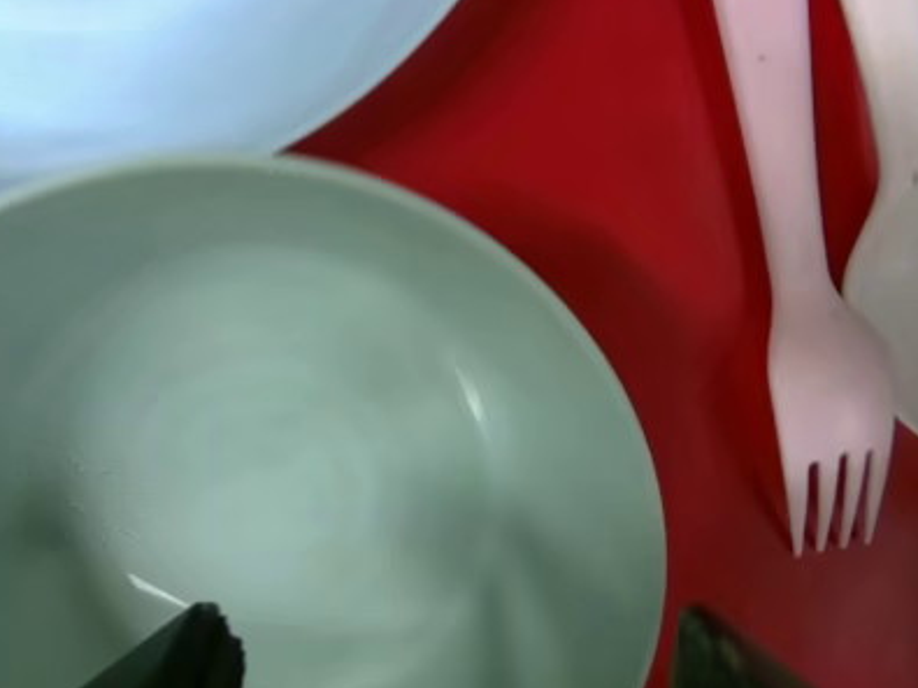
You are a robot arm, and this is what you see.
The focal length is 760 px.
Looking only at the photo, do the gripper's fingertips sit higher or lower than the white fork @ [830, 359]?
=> lower
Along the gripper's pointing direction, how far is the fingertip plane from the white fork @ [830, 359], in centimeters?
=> ~6.4 cm
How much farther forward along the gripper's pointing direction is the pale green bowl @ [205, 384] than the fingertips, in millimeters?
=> ~60 mm
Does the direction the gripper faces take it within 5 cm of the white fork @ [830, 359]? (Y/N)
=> N
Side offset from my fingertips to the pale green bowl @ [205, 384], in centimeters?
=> left: 4.8 cm
